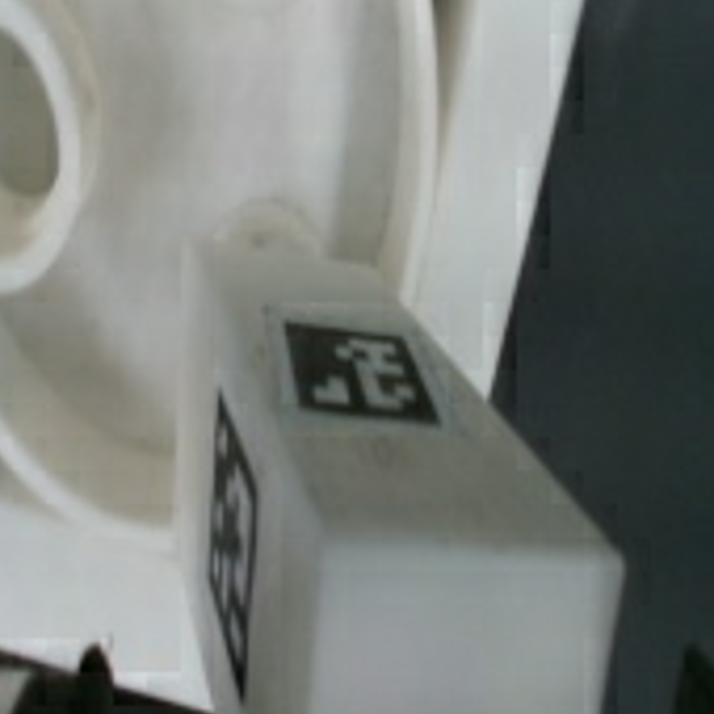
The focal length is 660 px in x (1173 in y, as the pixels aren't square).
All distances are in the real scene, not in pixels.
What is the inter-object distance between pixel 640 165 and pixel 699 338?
3.6cm

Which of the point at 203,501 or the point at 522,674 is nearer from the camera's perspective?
the point at 522,674

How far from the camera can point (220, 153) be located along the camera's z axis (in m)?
0.147

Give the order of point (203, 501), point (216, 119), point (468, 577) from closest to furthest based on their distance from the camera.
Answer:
point (468, 577) < point (203, 501) < point (216, 119)

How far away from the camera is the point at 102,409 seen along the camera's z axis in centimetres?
15.3

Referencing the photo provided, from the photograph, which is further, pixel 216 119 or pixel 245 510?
pixel 216 119

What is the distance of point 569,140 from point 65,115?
0.378 ft

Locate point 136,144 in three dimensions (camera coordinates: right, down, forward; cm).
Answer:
(-4.8, -2.6, 14.4)

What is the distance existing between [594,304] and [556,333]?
11 millimetres

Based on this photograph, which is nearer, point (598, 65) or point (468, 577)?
point (468, 577)

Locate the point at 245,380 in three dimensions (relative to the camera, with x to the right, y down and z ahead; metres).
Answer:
(-0.015, 0.002, 0.092)

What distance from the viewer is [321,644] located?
0.233 feet

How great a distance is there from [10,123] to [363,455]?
100mm

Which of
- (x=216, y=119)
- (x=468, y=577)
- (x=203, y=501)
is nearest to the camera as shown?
(x=468, y=577)

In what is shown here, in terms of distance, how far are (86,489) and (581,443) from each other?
5.05 inches

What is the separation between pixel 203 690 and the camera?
0.498 ft

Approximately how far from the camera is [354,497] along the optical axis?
74mm

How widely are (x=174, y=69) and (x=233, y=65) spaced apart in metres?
0.012

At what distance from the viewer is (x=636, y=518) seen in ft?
0.636

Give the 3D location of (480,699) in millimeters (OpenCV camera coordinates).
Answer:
(14, 22, 76)

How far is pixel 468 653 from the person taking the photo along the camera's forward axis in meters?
0.075

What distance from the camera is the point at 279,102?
0.146 metres

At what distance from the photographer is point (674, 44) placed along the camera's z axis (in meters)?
0.165
